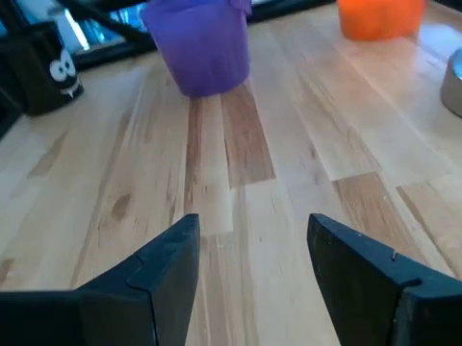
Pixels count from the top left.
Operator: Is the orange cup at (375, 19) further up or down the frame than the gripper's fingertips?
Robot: up
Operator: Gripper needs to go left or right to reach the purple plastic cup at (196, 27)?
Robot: left
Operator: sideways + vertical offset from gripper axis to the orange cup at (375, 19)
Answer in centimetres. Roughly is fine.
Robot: right: 19 centimetres, then up: 10 centimetres
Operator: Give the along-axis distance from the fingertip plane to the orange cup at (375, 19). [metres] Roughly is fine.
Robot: 0.38 metres
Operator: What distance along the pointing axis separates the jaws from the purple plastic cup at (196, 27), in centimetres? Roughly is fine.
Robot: 31 centimetres
